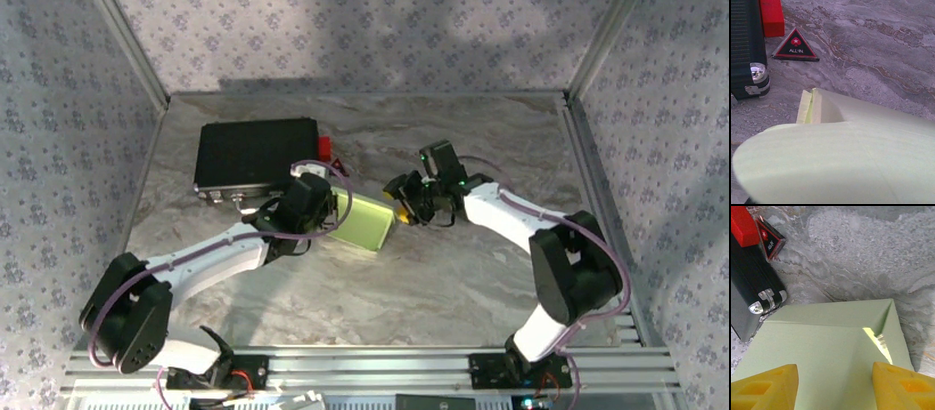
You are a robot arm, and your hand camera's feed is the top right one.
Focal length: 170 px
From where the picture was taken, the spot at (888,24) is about 323 millimeters away.
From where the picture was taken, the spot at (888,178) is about 54 millimeters away.
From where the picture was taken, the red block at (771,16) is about 228 millimeters away.
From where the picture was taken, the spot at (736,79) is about 155 millimeters away.
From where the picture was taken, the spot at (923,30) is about 340 millimeters away.
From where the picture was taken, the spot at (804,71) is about 243 millimeters away.
